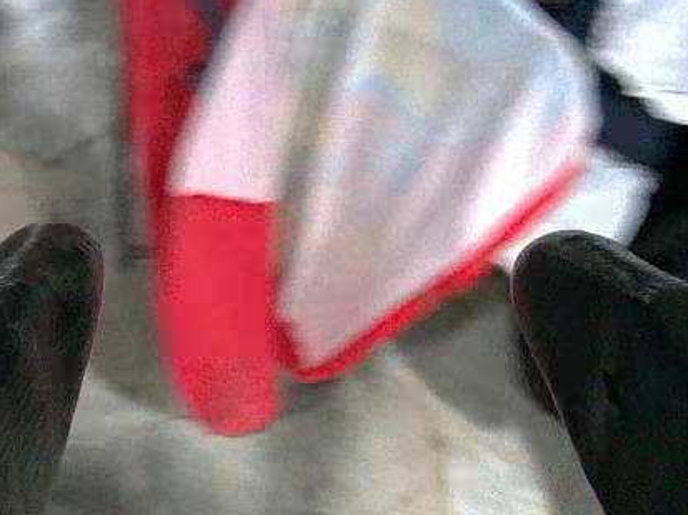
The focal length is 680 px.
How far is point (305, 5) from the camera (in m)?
0.41
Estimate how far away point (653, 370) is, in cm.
6.8
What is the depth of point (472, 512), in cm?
89.2
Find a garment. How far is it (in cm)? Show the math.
Pixel: (373, 30)
Edge pixels: (197, 101), (541, 213)
Span in pixels = √((541 − 197)² + (213 − 101)²) = 362 px
Real span ≈ 23.0 cm
Depth = focal length × real span ÷ span in pixels = 680 × 23.0 ÷ 362 = 43.2 cm
